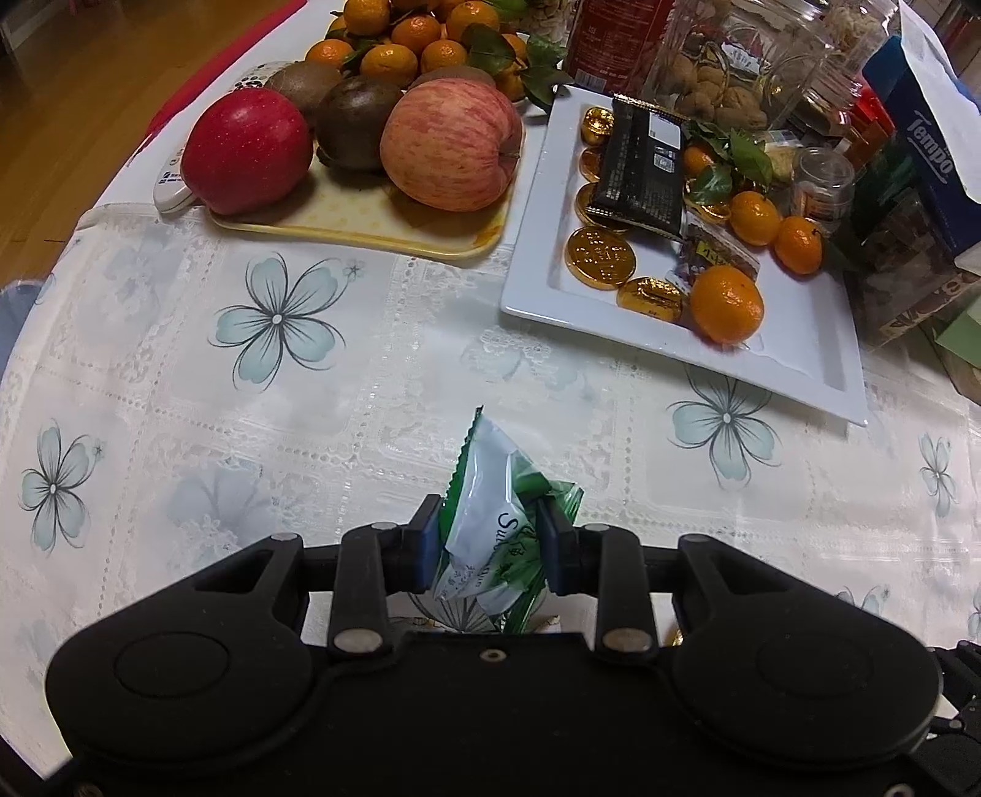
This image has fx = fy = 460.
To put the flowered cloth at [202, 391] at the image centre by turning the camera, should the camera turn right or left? Left
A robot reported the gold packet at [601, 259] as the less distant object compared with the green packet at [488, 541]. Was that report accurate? No
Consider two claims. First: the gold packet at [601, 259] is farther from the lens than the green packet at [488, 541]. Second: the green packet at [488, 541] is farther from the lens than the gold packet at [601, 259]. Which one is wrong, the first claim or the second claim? The second claim
